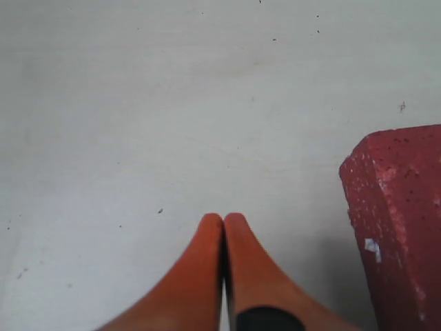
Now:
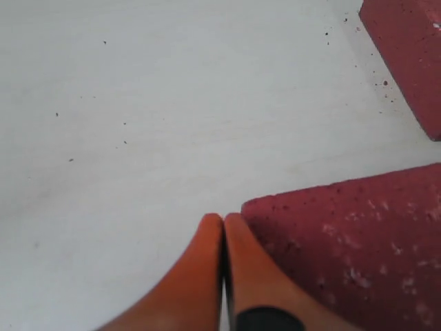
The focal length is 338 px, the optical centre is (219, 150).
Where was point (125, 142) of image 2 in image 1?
[318, 31]
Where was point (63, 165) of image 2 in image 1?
[267, 42]
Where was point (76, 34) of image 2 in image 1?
out of view
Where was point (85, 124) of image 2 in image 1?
[283, 12]
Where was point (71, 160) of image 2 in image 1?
[273, 39]
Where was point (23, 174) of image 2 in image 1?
[236, 45]
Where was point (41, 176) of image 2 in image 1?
[251, 48]
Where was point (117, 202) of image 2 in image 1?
[313, 77]
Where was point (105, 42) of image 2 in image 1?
out of view
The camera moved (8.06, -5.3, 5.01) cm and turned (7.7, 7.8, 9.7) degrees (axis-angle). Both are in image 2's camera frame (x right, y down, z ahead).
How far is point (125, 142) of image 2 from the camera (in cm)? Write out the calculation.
In image 1: (318, 31)
Lens distortion: small
With the camera's turn undone = (318, 31) rotated by (-7.7, -7.8, -9.7) degrees = (251, 72)
Shift in x = 251 - 125 = 126 px
Pixels from centre = 251 - 219 = 32 px
Depth = (focal length · move right - pixels from centre · move ahead) / shift = (338 · 8.06 - 32 · 5.01) / 126 = (2724.28 - 160.32) / 126 = 2563.96 / 126 = 20.3 cm
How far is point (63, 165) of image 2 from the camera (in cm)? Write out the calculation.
In image 1: (267, 42)
Lens distortion: small
With the camera's turn undone = (267, 42) rotated by (-7.7, -7.8, -9.7) degrees = (206, 88)
Shift in x = 206 - 63 = 143 px
Pixels from centre = 206 - 219 = -13 px
Depth = (focal length · move right - pixels from centre · move ahead) / shift = (338 · 8.06 - (-13) · 5.01) / 143 = (2724.28 - (-65.13)) / 143 = 2789.41 / 143 = 19.5 cm
